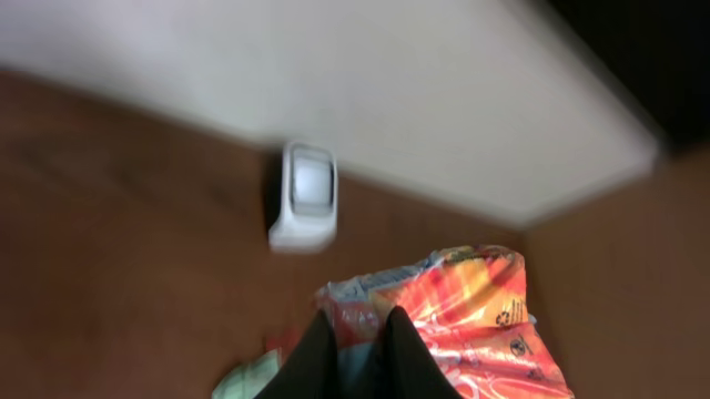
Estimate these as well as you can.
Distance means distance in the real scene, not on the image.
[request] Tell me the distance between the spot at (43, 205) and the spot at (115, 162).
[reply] 3.3 inches
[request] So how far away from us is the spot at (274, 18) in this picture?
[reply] 15.3 inches
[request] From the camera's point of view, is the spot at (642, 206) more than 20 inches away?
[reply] yep
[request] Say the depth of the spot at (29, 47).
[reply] 15.0 inches
